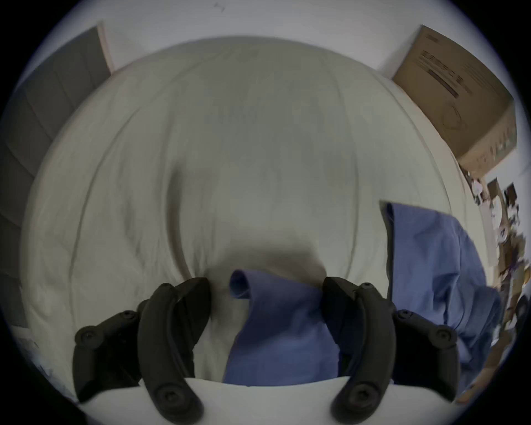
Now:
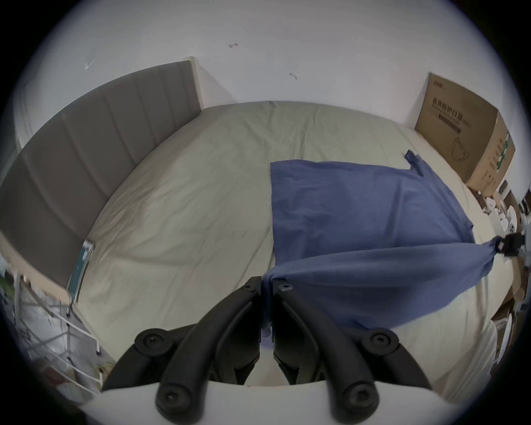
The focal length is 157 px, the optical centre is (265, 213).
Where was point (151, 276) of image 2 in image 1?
out of view
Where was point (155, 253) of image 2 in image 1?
out of view
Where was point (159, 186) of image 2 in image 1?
out of view
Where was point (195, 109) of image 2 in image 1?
[101, 76]
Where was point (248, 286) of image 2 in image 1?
on the gripper
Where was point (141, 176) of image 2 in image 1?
out of view
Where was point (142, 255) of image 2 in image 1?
out of view
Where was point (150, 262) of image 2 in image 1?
out of view
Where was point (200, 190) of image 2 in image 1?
out of view
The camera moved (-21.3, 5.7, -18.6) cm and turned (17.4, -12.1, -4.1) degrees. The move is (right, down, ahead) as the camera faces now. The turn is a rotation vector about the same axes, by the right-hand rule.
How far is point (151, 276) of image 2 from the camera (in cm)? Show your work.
In image 1: out of view, so can't triangulate
Depth by eye ≈ 20.1 cm
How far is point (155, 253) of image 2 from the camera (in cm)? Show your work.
In image 1: out of view, so can't triangulate
Depth by eye ≈ 22.8 cm
